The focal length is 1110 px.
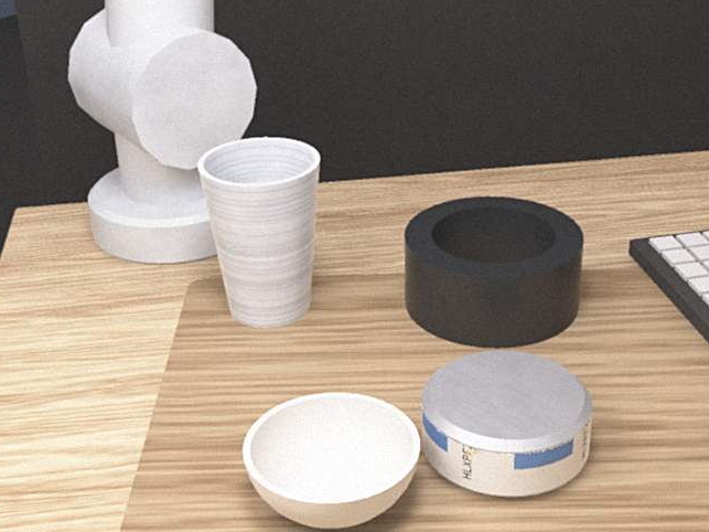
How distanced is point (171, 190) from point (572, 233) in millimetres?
273

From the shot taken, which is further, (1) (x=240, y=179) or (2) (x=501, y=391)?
(1) (x=240, y=179)

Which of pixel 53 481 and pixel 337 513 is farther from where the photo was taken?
pixel 53 481

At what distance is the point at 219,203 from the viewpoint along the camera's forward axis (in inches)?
25.41

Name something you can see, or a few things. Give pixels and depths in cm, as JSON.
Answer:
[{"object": "cup", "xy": [264, 225], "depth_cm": 64.5}, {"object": "bowl", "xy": [332, 458], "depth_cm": 56.5}, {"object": "can", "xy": [506, 424], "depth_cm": 53.6}]

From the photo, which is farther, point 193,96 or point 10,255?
point 10,255

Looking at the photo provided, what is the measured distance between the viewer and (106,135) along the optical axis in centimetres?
105.2

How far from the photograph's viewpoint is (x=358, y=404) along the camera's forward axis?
0.564 meters

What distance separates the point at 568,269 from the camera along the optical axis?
653mm

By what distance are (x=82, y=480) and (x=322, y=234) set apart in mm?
290

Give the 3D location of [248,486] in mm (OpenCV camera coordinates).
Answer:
(-53, 109, 557)

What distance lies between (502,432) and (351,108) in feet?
1.942

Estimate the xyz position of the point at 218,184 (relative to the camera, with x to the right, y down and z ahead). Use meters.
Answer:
(-0.078, -0.046, 0.637)

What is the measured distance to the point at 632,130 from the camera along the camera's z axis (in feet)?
3.684

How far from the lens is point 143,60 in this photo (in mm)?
698

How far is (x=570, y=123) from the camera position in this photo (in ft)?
3.641

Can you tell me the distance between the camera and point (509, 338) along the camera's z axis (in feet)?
2.151

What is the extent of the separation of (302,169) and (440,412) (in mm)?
205
